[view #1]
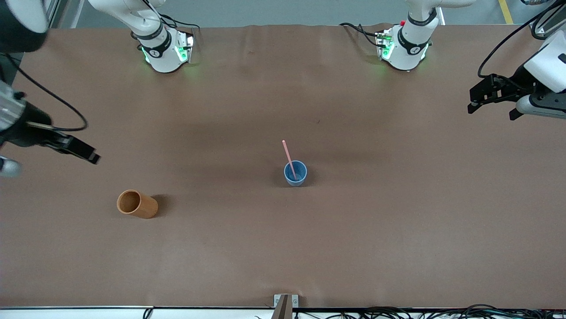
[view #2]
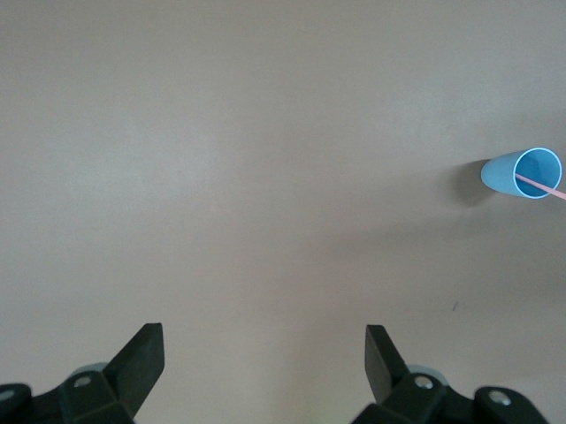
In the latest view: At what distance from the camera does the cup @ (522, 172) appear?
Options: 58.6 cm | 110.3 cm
58.6 cm
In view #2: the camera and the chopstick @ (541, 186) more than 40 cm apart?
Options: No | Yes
Yes
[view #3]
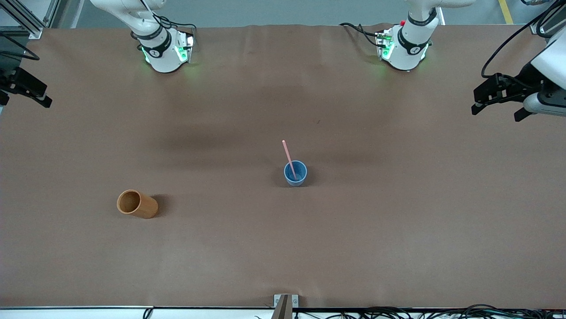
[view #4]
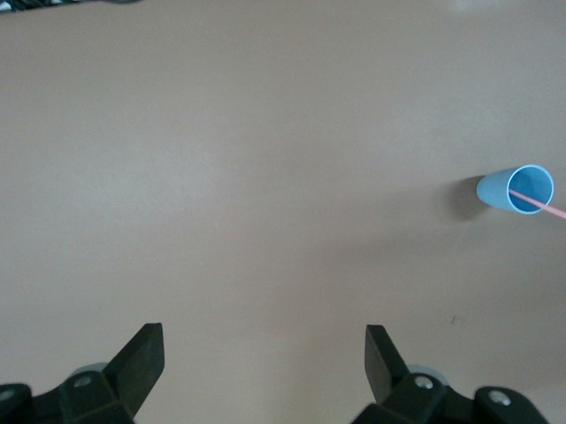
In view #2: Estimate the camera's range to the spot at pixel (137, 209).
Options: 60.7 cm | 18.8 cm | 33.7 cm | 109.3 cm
60.7 cm
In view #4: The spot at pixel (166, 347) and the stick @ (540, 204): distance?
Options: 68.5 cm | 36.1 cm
68.5 cm
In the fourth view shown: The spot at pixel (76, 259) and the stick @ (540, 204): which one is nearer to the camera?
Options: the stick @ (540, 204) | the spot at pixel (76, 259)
the stick @ (540, 204)
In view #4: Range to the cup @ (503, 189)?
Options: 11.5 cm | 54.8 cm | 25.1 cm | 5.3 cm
54.8 cm
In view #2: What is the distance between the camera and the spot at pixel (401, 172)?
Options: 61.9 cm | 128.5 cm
61.9 cm
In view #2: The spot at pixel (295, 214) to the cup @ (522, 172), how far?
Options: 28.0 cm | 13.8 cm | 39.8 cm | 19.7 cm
39.8 cm
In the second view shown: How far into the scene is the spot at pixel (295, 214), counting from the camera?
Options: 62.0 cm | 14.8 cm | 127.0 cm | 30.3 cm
62.0 cm
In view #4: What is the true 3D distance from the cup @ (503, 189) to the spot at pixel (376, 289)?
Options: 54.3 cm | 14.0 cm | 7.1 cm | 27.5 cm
27.5 cm
